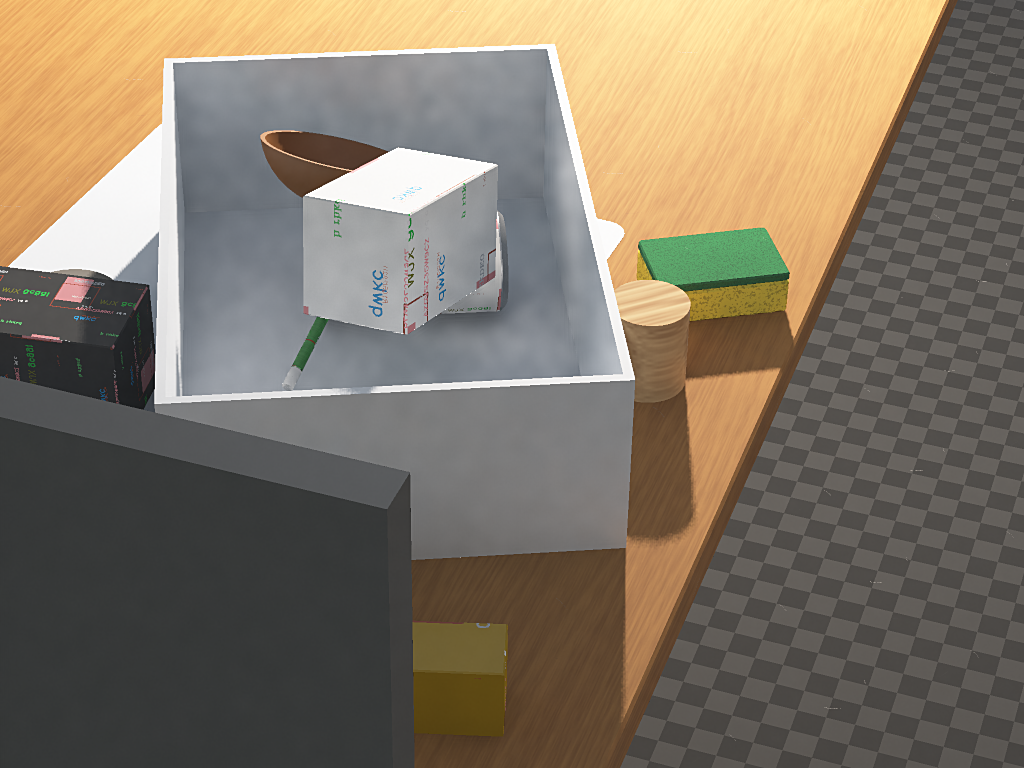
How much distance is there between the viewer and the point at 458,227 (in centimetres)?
143.2

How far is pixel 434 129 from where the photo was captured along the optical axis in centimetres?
164.2

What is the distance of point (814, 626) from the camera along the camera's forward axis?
2331 mm

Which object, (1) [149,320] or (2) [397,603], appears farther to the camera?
(1) [149,320]

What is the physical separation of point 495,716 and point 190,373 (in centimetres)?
36.9

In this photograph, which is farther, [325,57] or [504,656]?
[325,57]

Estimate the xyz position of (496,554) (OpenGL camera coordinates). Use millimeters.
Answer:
(-9, -97, -1380)

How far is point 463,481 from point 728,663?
3.258 ft

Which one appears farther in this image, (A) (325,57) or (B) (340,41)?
(B) (340,41)

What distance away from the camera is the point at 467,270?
1.46m

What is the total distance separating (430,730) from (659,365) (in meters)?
0.32

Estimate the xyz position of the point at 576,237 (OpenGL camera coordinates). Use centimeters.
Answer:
(4.0, 9.1, -150.2)

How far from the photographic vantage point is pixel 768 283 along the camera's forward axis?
1.56 meters

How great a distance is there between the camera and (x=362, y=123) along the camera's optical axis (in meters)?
1.63

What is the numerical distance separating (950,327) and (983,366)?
0.08 metres

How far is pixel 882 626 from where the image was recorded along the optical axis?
2.33m

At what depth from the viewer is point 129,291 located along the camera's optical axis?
1457 millimetres
